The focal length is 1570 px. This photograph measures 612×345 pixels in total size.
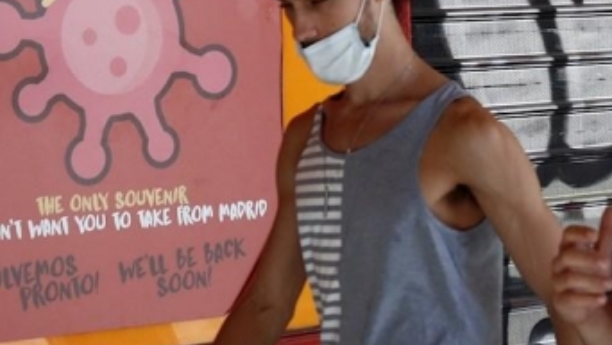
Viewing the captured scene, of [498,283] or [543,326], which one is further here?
[543,326]

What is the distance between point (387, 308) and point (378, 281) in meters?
0.05

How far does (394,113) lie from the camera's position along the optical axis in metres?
3.01

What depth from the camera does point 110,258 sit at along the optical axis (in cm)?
451

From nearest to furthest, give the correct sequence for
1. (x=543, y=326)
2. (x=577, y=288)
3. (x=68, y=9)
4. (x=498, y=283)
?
(x=577, y=288) < (x=498, y=283) < (x=68, y=9) < (x=543, y=326)

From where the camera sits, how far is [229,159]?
15.4 feet

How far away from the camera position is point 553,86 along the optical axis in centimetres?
534

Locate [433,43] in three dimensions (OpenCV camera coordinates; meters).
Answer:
(0.42, -0.42, 5.09)

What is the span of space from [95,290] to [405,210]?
5.94 feet

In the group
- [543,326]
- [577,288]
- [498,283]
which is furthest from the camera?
[543,326]

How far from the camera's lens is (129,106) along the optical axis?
14.8 feet

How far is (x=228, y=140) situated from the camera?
15.3 ft

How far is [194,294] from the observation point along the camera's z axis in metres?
4.65

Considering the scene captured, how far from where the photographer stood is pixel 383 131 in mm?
2981

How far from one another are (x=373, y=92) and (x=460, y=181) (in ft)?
1.06

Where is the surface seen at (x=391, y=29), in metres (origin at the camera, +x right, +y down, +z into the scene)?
(0.17, -0.28, 3.10)

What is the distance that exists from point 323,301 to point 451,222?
31 cm

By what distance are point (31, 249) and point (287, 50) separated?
985 millimetres

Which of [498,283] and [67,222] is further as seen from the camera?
[67,222]

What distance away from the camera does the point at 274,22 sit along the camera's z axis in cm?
474

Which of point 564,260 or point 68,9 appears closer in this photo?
point 564,260

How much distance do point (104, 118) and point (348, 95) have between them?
146 cm

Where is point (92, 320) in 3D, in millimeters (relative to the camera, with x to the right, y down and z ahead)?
(-602, 418, 4503)
